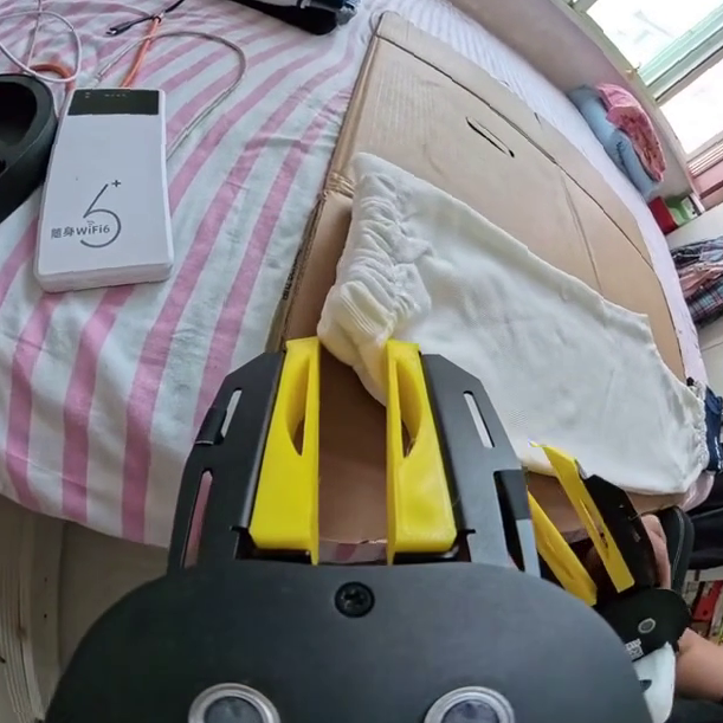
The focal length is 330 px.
How much further from the camera does point (x=365, y=121) appear to be than point (x=99, y=318)? In cm, please.
About 18.7 cm further away.
depth from camera for point (x=128, y=463)
In cm, please.
It's 17.8 cm away.
Camera-to-point (x=245, y=260) range? In cm, please.
I'd estimate 25.1 cm.
does point (x=89, y=257) sit further than 40 cm away from the lens
Yes or no?
no
Using depth, how far is point (x=365, y=121) from point (x=128, y=463)? In cm, please.
About 45.3 cm apart.
Please report the distance between the lens and point (x=241, y=269). In cm, please.
That's 24.7 cm.
